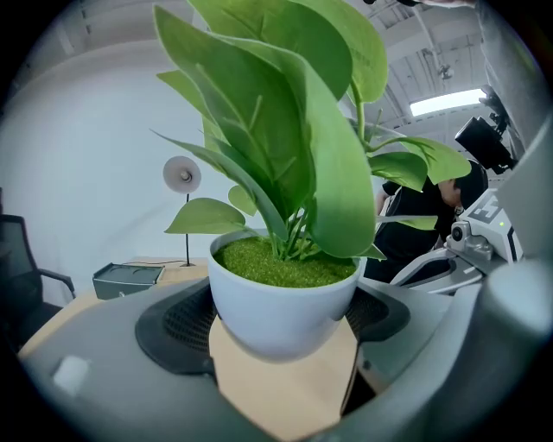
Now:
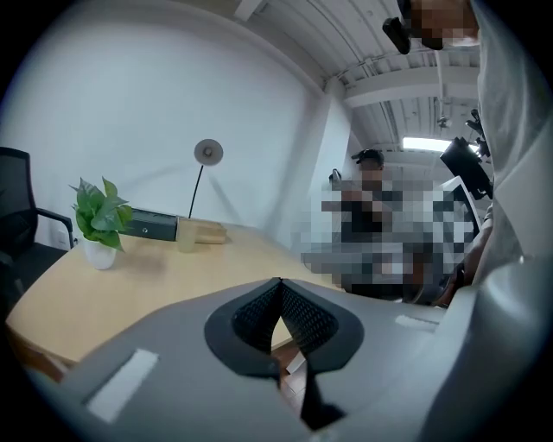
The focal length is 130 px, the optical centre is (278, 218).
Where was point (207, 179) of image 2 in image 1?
hidden
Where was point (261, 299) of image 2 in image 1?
on the gripper
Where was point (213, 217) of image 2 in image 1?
hidden
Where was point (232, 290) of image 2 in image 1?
moved
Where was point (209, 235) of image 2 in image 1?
hidden
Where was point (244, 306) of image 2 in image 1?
on the gripper
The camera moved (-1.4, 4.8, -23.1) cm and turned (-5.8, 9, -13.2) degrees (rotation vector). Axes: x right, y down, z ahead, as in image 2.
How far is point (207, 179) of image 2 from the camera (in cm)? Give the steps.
In image 1: hidden, so can't triangulate
Depth ≈ 91.1 cm
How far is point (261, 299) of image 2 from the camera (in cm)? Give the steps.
In image 1: it moves with the camera, so can't triangulate
Depth ≈ 7.8 cm
